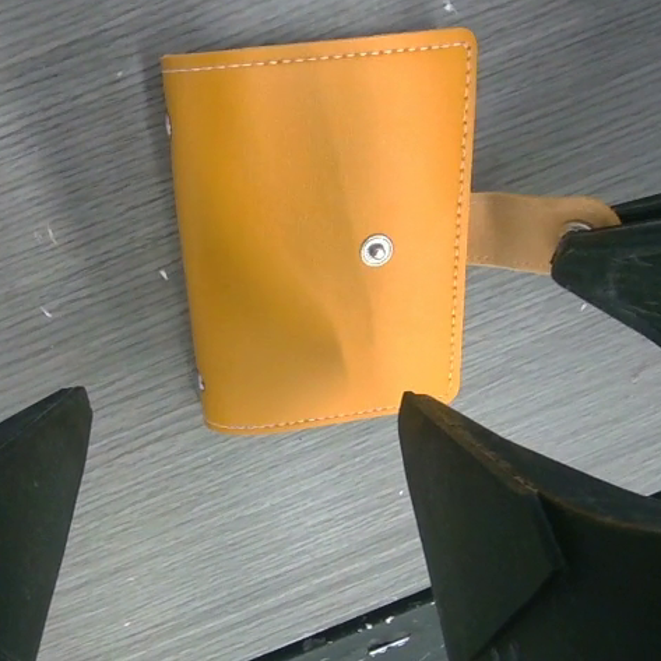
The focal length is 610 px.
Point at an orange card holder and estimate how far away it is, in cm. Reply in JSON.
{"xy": [317, 231], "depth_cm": 15.5}
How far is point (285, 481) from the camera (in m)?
0.21
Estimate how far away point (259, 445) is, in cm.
20.4
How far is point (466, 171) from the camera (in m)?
0.16
